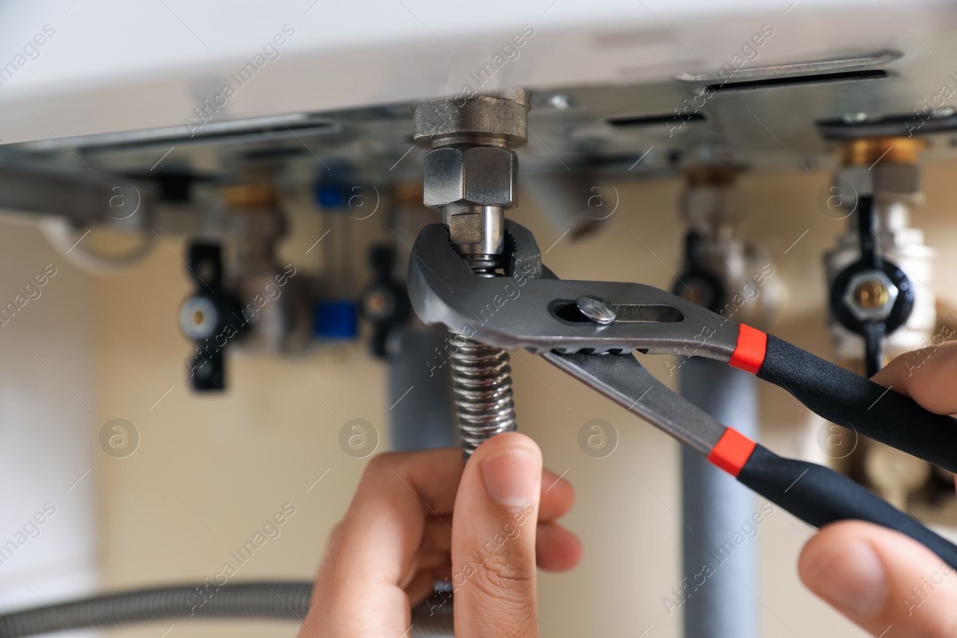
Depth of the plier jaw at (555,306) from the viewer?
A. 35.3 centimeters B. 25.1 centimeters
B
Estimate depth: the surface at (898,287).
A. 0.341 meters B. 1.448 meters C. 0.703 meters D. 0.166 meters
A
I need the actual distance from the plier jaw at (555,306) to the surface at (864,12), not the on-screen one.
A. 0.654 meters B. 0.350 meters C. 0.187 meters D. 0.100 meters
D
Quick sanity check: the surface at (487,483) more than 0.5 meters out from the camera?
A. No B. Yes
A
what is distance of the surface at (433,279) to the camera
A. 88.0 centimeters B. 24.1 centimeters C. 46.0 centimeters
B
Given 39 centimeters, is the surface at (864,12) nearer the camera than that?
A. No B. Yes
B
